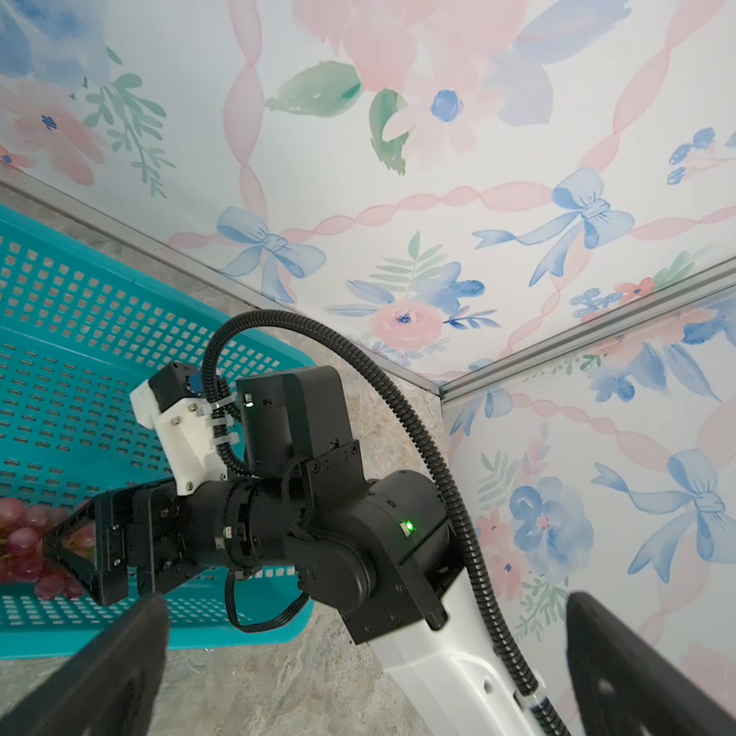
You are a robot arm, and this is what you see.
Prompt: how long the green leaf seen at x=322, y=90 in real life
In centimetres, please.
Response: It comes to about 7.9 centimetres.

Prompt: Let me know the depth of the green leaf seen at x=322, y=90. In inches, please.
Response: About 15.1 inches.

